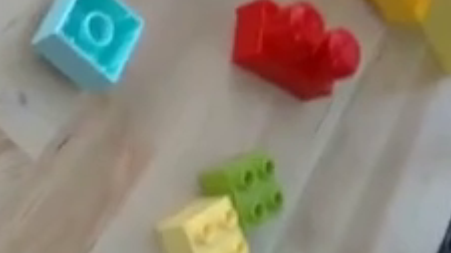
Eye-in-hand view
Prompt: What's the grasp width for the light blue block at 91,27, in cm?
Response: 3.6 centimeters

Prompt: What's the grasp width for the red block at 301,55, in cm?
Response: 4.1 centimeters

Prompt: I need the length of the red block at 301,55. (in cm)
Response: 6.4 centimeters

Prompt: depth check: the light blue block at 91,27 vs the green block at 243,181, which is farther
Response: the green block

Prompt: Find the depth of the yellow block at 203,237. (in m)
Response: 0.285 meters

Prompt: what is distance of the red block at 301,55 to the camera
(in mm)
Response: 324 millimeters

